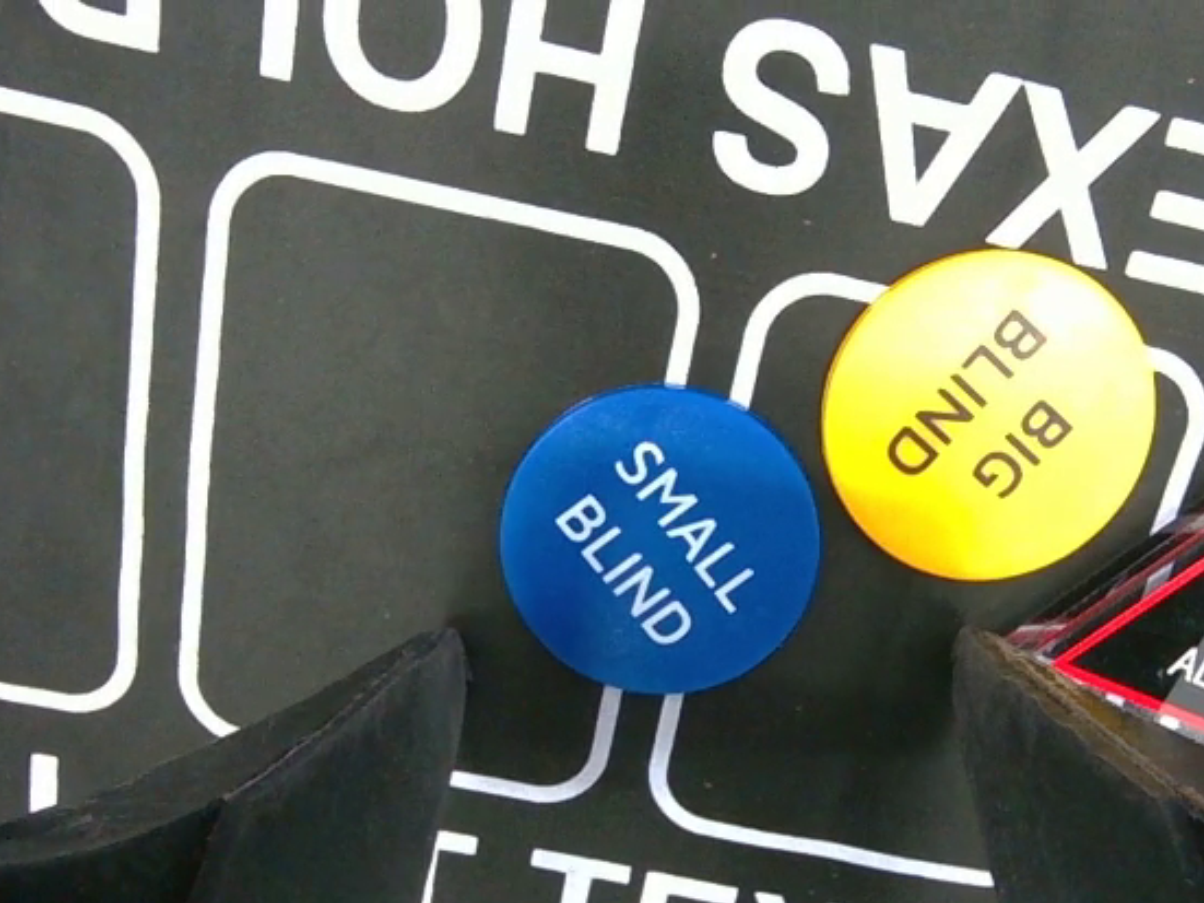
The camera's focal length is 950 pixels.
Input: what depth is the blue disc at
(Unit: millimeters) Format: JSON
Output: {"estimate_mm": 141}
Input: What's the grasp width for the blue disc (millimeters)? Format: JSON
Output: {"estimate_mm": 48}
